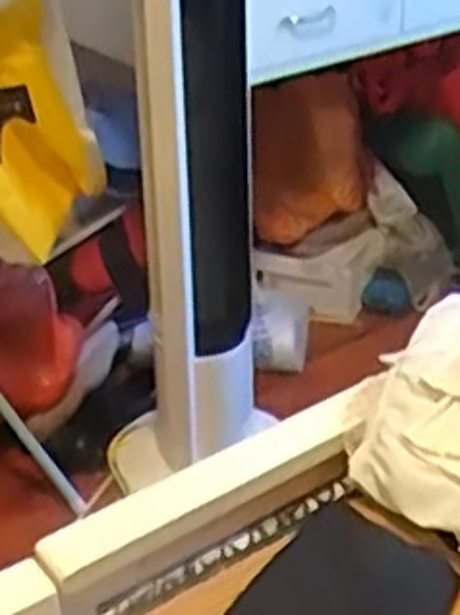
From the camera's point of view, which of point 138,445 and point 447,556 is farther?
point 138,445

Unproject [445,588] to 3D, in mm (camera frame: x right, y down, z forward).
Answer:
(190, 248, 970)

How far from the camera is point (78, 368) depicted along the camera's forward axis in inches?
70.31

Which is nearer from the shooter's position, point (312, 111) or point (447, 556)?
point (447, 556)

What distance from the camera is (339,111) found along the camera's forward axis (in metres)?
2.089

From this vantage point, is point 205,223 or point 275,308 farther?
point 275,308

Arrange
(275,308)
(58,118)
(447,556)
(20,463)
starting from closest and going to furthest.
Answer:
(447,556) < (58,118) < (20,463) < (275,308)

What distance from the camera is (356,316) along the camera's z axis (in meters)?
2.273

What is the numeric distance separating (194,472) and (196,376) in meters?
0.672

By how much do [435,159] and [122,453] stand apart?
35.71 inches

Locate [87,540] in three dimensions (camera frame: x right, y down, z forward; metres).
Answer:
(-0.127, 0.207, 0.976)

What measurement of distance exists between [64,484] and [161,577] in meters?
0.848

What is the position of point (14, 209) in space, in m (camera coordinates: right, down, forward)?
(-0.285, -0.130, 1.422)

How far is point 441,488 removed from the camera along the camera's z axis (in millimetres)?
1017

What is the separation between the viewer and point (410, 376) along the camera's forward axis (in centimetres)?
109.2

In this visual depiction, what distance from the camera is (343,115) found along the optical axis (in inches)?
82.41

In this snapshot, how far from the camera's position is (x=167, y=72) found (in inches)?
56.47

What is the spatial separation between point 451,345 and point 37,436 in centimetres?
91.1

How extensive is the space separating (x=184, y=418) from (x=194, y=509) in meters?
0.755

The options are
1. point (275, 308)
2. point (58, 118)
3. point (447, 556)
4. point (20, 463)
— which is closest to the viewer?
point (447, 556)

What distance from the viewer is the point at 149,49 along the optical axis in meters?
1.411

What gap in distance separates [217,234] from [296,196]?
0.563 m

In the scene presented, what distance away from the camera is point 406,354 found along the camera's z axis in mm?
1124
